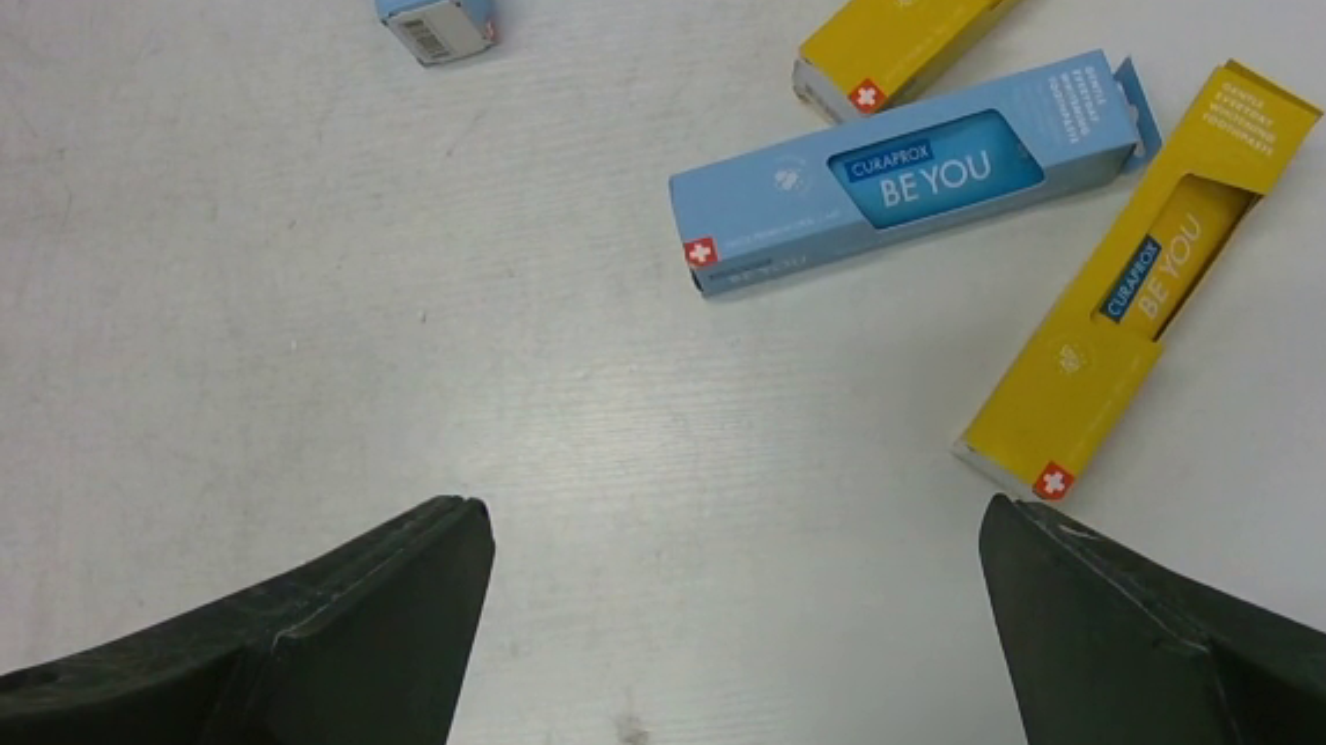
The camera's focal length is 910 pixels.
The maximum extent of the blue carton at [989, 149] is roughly 17 centimeters.
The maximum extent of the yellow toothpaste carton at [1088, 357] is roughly 16 centimeters.
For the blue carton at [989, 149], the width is 4 centimeters.
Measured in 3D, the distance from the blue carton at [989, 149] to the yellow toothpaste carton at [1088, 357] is 8 centimeters.
